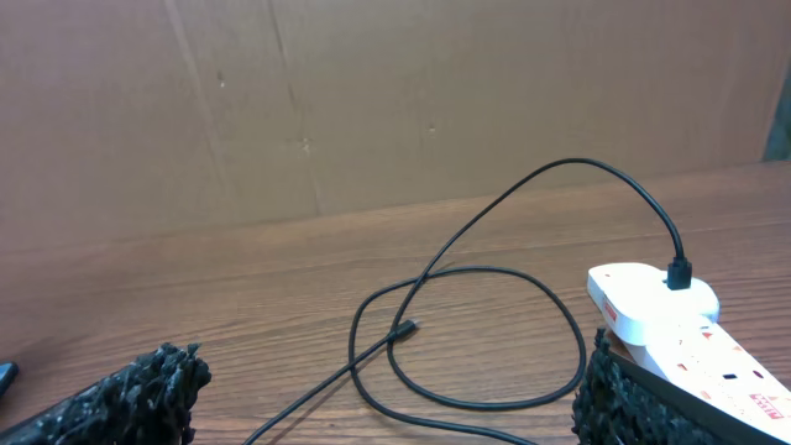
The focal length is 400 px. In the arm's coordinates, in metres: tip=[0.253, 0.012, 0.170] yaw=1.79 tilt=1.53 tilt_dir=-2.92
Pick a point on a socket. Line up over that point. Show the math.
Socket: pixel (655, 314)
Spot straight below the gripper: below the picture
Offset right in the picture ≈ 0.159 m
Offset up in the picture ≈ 0.145 m
Picture right, in the arm's axes = (cos(yaw), sin(yaw)) = (cos(1.79), sin(1.79)) = (-0.217, 0.976)
Picture up, in the arm's axes = (-sin(yaw), cos(yaw)) = (-0.976, -0.217)
Move = offset right × picture right + offset up × picture up = 0.159 × (-0.217, 0.976) + 0.145 × (-0.976, -0.217) = (-0.176, 0.124) m
Goal = tip + move = (0.253, 0.012) + (-0.176, 0.124) = (0.077, 0.136) m
Length of the move = √((-0.176)² + 0.124²) = 0.215 m
Lined up before moving (within 0.02 m)? 0.215 ≥ 0.02, so no
